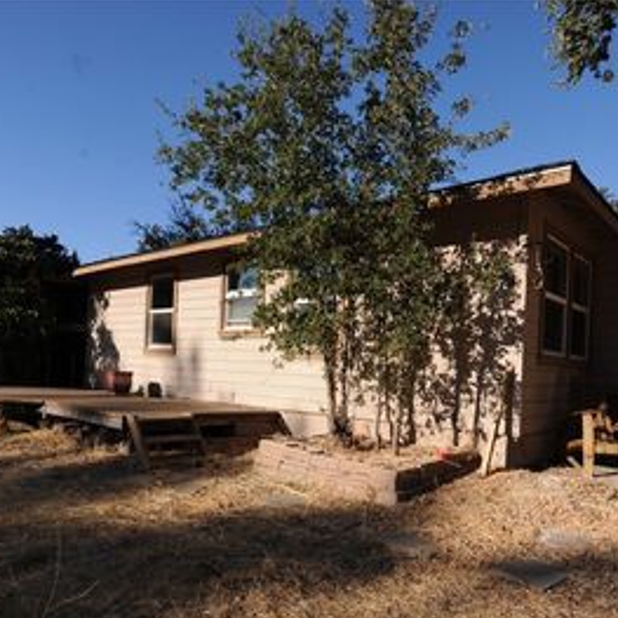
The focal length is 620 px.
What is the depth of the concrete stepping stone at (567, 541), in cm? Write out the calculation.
Endpoints: (538, 537), (589, 544)
Real span: about 38.4 cm
Span in pixels = sqrt((589 - 538)^2 + (544 - 537)^2) = 51 px
Distance = focal length * real span / span in pixels = 620 * 38.4 / 51 = 466.8 cm
